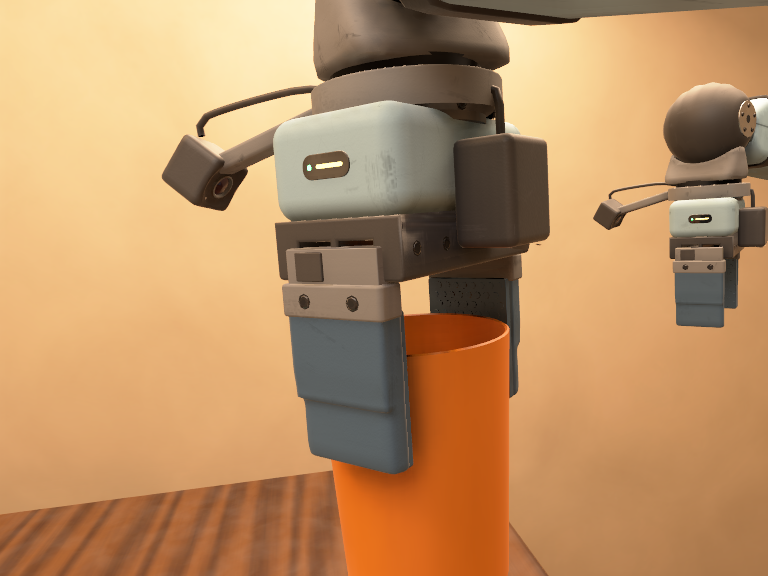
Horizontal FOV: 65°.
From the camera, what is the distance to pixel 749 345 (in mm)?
1571

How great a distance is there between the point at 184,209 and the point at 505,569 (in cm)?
121.6

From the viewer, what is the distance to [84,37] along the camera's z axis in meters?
1.243

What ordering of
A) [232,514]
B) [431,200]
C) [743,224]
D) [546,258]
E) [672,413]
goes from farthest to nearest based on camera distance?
[672,413] → [546,258] → [232,514] → [743,224] → [431,200]

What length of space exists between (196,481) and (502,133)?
1.376 m

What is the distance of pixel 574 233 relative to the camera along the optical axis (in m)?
1.460

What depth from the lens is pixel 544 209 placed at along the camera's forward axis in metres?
0.206

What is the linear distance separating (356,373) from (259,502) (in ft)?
2.830

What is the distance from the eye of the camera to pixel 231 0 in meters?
1.279

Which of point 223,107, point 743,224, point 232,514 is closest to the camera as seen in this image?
point 223,107

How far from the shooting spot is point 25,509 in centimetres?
133.0

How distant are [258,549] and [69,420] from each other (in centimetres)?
72.3

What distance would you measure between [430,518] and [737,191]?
1.592 feet

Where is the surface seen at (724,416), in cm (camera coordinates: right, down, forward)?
(90.0, 33.9, 158.3)

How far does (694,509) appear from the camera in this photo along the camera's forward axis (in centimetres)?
160.1

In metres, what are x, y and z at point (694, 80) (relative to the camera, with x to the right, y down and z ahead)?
(0.759, -0.507, 1.464)

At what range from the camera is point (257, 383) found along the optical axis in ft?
4.526

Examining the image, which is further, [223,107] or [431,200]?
[223,107]

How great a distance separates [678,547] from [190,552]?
1.352m

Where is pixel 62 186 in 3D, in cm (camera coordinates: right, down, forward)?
(-68.0, -21.5, 126.8)

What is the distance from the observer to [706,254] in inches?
21.03

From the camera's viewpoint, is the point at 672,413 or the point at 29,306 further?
the point at 672,413

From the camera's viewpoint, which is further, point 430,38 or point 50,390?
point 50,390
